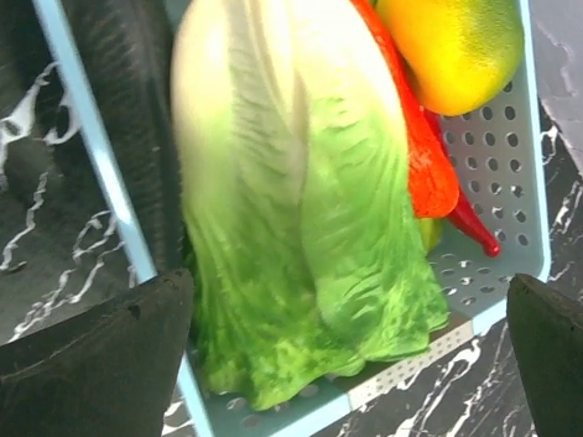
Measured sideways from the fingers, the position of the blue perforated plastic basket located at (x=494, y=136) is 3.1 inches right.
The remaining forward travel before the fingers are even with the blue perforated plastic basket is 5.6 inches.
